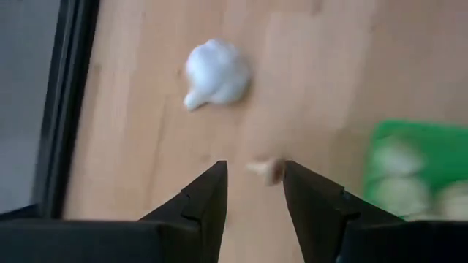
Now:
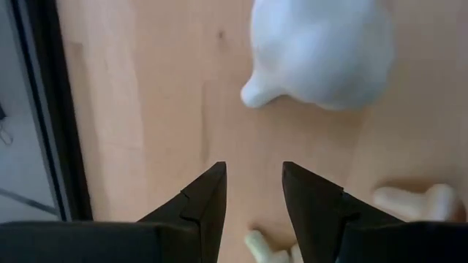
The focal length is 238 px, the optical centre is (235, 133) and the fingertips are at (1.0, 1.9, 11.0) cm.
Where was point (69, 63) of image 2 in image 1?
[88, 76]
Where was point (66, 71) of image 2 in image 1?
[85, 80]
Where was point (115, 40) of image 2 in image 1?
[121, 66]
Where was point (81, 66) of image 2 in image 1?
[96, 79]
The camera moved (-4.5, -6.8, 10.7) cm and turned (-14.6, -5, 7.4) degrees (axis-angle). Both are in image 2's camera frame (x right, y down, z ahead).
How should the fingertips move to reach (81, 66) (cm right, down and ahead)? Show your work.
Match in image 1: (96, 79)
Lens distortion: small
Without the rotation = (96, 79) rotated by (14.6, 5, -7.4) degrees = (103, 33)
Parallax in y = 33 − 66 = -33 px
Pixels from centre = 33 − 133 = -100 px
Depth = (focal length × move down − pixels from centre × move ahead) ÷ parallax = (238 × (-6.8) − (-100) × 10.7) ÷ (-33) = (-1618.4 − (-1070)) ÷ (-33) = -548.4 ÷ (-33) = 16.6 cm
Right of the camera ≈ -10.9 cm
Down from the camera ≈ -4.8 cm
Offset = (right, down, depth) − fingertips = (-10.9, -4.8, 16.6) − (1.0, 1.9, 11.0) = (-11.9, -6.7, 5.6) cm
Between the fingers? no
